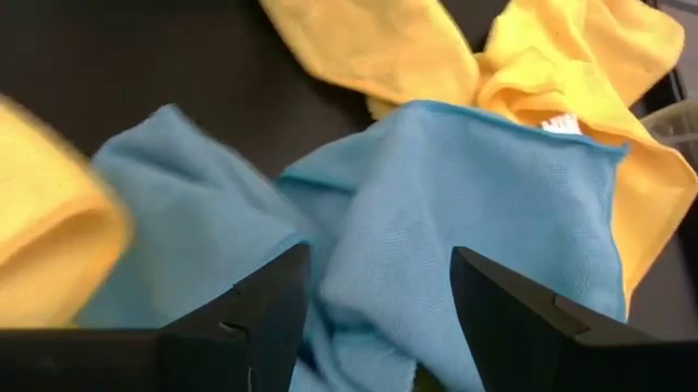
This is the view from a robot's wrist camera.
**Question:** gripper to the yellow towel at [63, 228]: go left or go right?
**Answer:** Pretty sure it's left.

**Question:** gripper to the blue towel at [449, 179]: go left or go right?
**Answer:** Pretty sure it's right.

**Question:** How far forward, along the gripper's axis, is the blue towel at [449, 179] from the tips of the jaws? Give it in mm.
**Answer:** About 74 millimeters, forward only.

